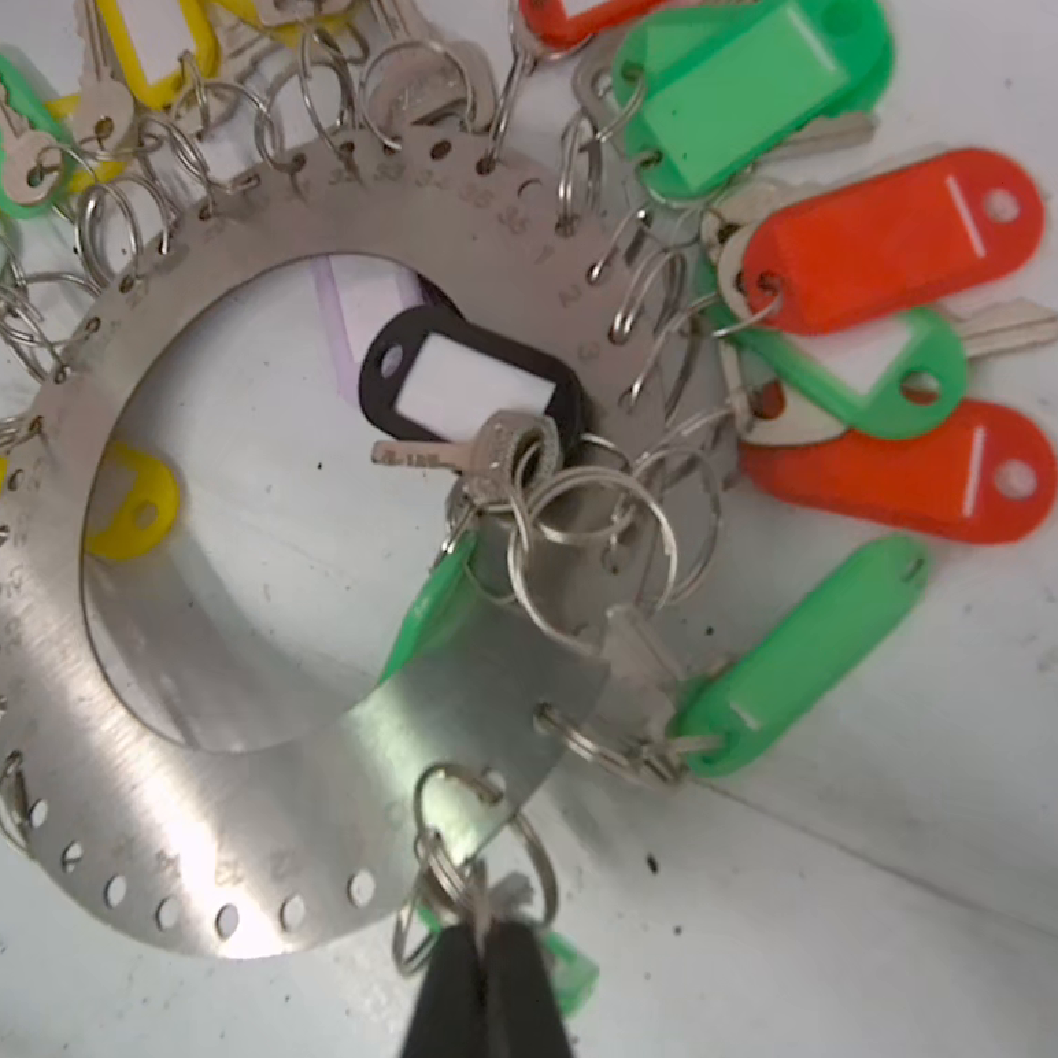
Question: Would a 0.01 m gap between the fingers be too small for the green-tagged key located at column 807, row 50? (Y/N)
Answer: Y.

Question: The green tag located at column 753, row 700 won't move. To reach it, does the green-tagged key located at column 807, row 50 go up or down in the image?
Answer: Down.

